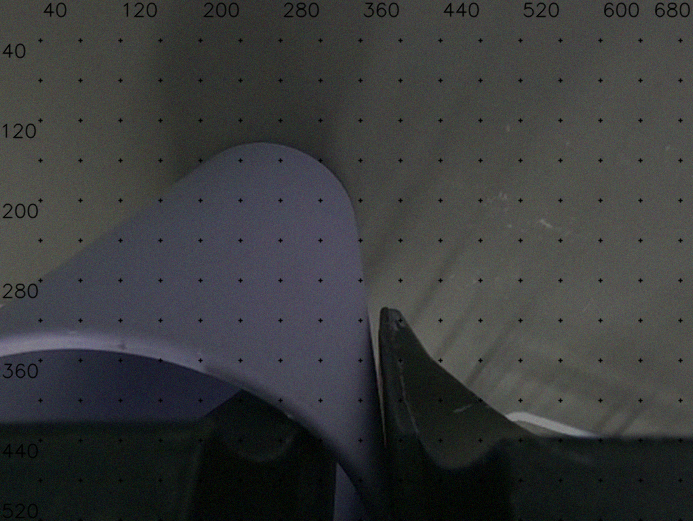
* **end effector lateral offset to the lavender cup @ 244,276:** left by 0.021 meters
